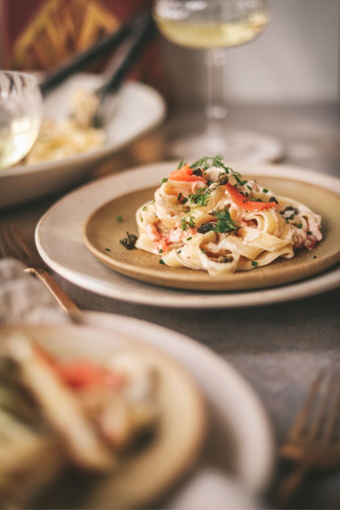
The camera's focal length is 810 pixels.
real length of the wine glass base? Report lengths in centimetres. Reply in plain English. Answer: That's around 9.5 cm.
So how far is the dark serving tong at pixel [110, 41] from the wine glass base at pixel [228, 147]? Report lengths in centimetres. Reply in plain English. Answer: approx 16.2 cm
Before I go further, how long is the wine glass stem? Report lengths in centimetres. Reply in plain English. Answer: Roughly 8.8 cm at its longest.
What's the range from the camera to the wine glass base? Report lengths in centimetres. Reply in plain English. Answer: Approximately 66.9 cm.
